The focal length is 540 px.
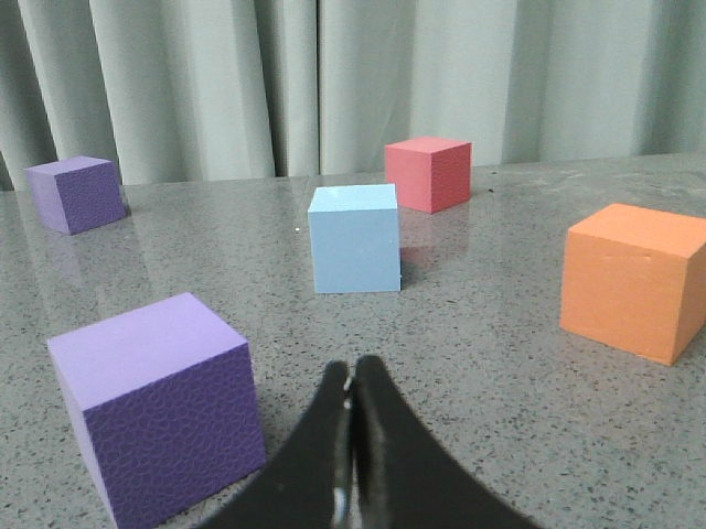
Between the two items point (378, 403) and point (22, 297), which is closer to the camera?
point (378, 403)

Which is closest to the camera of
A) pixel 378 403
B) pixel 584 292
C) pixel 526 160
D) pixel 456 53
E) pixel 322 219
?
pixel 378 403

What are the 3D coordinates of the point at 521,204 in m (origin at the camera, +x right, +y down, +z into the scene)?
(0.169, -0.047, 0.537)

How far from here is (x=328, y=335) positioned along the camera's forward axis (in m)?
0.329

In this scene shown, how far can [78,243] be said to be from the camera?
0.508 meters

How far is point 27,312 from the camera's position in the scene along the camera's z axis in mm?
382

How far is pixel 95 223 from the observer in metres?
0.544

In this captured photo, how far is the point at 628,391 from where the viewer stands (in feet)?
0.864

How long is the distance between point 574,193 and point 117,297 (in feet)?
1.448

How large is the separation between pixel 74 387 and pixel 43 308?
0.229 m

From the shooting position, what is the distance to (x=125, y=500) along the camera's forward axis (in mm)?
196

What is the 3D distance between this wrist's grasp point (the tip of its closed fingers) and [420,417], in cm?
15.0

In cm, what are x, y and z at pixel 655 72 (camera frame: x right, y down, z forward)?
(36.6, -21.5, 65.6)

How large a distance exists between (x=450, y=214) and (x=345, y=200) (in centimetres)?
17.2

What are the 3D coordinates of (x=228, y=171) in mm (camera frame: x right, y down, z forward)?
(-156, -104, 704)

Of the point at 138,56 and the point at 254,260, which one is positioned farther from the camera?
the point at 138,56

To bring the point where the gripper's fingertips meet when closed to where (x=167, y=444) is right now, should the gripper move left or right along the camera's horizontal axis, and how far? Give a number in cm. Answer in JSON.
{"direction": "left", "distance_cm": 7.0}

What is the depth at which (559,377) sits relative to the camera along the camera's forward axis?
0.277 metres

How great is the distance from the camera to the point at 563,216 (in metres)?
0.497

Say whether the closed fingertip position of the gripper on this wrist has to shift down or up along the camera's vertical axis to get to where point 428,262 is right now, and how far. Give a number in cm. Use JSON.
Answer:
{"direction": "up", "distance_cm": 2.4}

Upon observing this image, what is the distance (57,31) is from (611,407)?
705 millimetres

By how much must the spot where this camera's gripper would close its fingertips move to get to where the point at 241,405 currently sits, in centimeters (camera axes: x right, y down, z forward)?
(-4.6, 2.9, 10.1)

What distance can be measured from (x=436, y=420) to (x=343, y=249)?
0.147 meters

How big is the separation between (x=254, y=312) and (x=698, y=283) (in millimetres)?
256

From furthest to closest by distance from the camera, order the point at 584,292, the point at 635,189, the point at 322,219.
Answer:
1. the point at 635,189
2. the point at 322,219
3. the point at 584,292

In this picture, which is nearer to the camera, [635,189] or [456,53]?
[635,189]

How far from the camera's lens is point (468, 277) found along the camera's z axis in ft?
1.283
